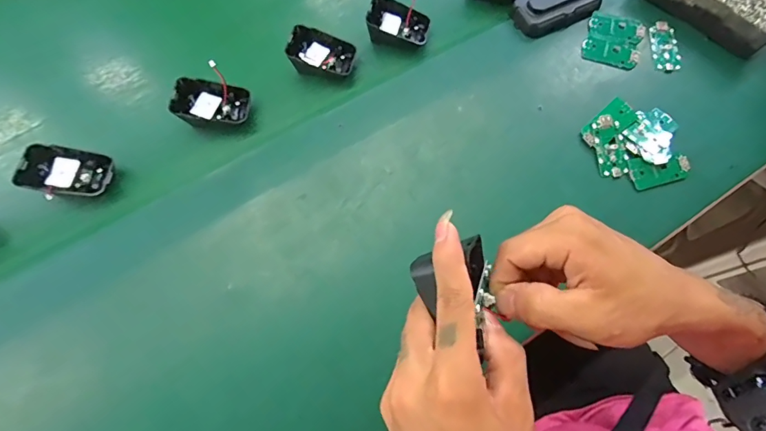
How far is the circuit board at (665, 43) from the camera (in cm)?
50.7
